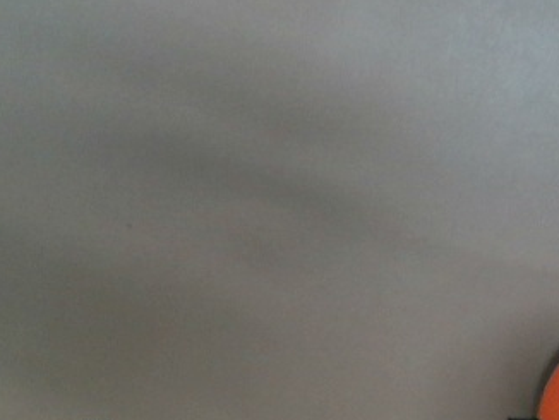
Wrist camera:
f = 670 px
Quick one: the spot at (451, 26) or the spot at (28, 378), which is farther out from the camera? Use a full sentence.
Comparing how far the spot at (28, 378) and the spot at (451, 26) are from the camera, the farther is the spot at (28, 378).
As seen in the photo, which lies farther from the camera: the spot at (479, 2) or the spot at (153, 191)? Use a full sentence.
Looking at the spot at (479, 2) and the spot at (153, 191), the one further back is the spot at (153, 191).
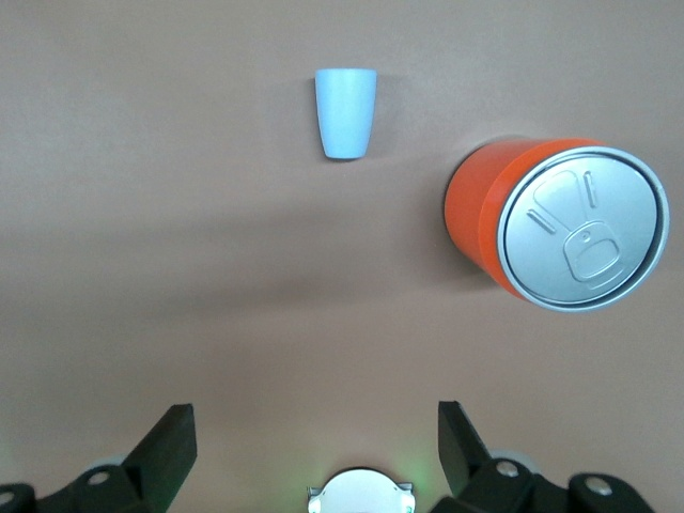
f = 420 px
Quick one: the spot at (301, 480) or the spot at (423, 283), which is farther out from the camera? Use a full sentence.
Comparing how far the spot at (423, 283) and the spot at (301, 480) are from the camera, the farther is the spot at (301, 480).
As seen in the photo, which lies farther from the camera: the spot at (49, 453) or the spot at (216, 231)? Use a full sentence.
Looking at the spot at (49, 453) and the spot at (216, 231), the one further back is the spot at (49, 453).
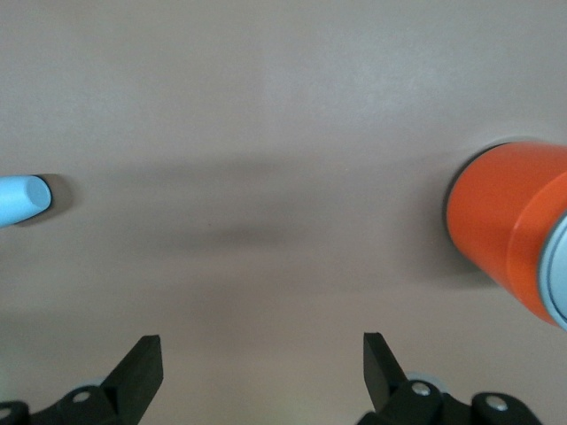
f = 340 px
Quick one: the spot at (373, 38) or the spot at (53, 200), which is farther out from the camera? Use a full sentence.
Comparing how far the spot at (53, 200) and the spot at (373, 38) are from the camera, the farther is the spot at (53, 200).
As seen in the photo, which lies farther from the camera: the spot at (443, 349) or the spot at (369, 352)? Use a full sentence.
Looking at the spot at (443, 349) and the spot at (369, 352), the one further back is the spot at (443, 349).
